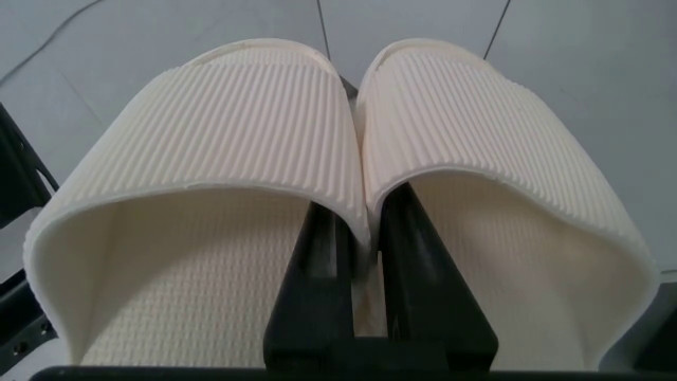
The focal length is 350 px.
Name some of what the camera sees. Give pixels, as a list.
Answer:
- cream slippers [254, 138]

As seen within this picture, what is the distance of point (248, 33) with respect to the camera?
828mm

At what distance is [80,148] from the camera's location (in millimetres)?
838
